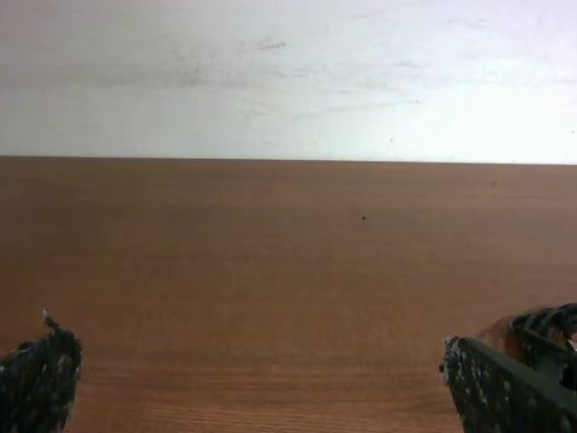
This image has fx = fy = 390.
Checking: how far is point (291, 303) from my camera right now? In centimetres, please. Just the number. 35.0
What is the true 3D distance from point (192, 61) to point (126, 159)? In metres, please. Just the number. 0.196
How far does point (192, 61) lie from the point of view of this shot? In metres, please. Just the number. 0.555
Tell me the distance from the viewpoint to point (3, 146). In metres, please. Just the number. 0.635
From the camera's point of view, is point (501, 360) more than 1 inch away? Yes
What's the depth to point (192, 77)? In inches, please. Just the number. 22.3
